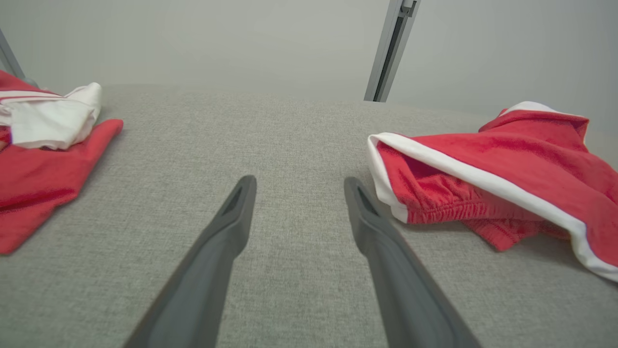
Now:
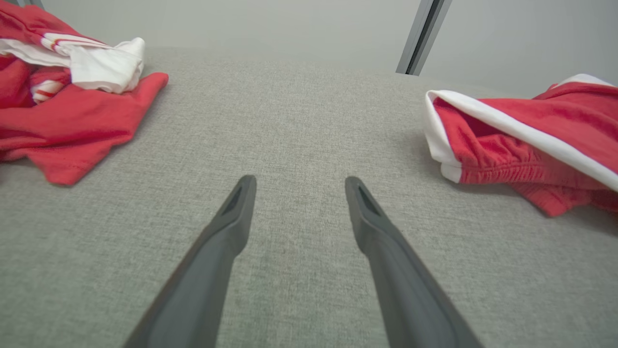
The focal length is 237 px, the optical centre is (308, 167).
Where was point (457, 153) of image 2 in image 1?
[399, 197]
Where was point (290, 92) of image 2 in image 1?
[248, 132]
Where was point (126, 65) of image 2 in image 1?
[74, 118]
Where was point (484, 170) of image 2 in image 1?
[428, 212]
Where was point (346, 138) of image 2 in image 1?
[300, 181]
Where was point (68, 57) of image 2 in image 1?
[10, 116]
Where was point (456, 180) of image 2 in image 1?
[405, 220]
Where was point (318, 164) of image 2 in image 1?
[268, 212]
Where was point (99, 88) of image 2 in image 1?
[43, 146]
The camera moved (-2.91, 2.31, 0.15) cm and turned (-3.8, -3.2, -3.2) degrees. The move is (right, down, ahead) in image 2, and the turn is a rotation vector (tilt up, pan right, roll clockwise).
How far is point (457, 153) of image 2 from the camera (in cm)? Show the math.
In image 1: (399, 197)
Lens distortion: small
Without the rotation = (399, 197) rotated by (3.8, 3.2, 3.2) degrees = (412, 187)
Disparity in x = 412 - 457 = -45 px
Pixels from centre = 412 - 308 = 104 px
Depth = (focal length * move right - pixels from centre * move ahead) / disparity = (237 * (-2.91) - 104 * 0.15) / (-45) = (-689.67 - 15.6) / (-45) = -705.27 / (-45) = 15.7 cm
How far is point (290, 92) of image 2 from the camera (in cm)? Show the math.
In image 1: (248, 132)
Lens distortion: small
Without the rotation = (248, 132) rotated by (3.8, 3.2, 3.2) degrees = (264, 113)
Disparity in x = 264 - 290 = -26 px
Pixels from centre = 264 - 308 = -44 px
Depth = (focal length * move right - pixels from centre * move ahead) / disparity = (237 * (-2.91) - (-44) * 0.15) / (-26) = (-689.67 - (-6.6)) / (-26) = -683.07 / (-26) = 26.3 cm
